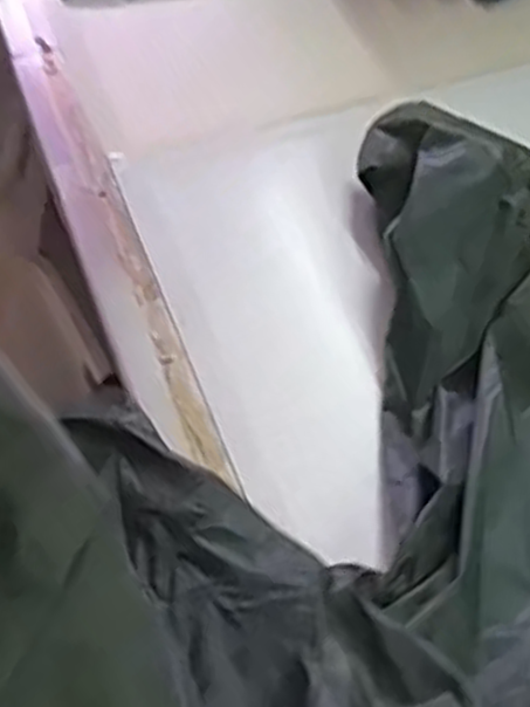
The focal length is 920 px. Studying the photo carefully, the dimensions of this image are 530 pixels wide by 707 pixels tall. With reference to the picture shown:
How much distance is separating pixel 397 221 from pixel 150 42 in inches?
14.91

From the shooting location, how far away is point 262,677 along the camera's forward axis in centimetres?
48.3

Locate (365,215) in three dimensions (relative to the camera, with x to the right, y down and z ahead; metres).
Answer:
(0.084, -0.115, 0.786)

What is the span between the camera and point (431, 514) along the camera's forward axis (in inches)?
21.19

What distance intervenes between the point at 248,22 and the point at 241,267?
0.314m

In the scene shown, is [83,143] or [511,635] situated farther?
[83,143]

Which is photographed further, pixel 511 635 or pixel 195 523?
pixel 195 523

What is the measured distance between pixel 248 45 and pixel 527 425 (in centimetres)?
48.7

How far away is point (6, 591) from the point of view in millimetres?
172

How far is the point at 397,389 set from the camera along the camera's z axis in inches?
25.54

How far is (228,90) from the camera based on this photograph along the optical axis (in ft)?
2.852

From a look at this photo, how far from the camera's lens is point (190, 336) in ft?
2.280

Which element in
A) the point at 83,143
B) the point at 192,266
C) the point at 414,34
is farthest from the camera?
the point at 414,34

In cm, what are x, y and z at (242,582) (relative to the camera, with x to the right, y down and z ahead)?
(-1.3, 13.2, 52.1)

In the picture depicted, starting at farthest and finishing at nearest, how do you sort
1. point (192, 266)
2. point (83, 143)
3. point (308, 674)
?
point (83, 143), point (192, 266), point (308, 674)

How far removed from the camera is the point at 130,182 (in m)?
0.789

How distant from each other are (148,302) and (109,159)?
166mm

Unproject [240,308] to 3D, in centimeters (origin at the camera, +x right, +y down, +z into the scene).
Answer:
(-2.0, -3.4, 71.5)

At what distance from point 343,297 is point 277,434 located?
5.55 inches

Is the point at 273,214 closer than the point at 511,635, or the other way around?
the point at 511,635

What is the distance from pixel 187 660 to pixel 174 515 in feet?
0.308

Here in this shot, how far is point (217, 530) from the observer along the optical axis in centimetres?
54.9

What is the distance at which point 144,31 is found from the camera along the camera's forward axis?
923 mm
